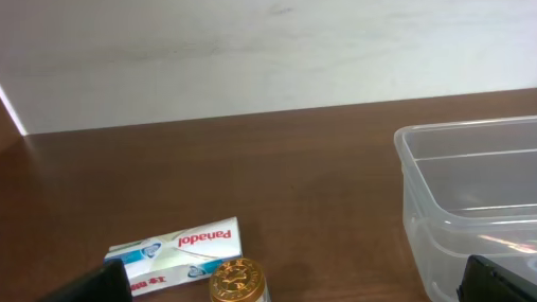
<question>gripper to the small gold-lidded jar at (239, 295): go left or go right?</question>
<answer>left</answer>
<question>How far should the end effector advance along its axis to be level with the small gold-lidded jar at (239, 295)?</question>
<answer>approximately 97 mm</answer>
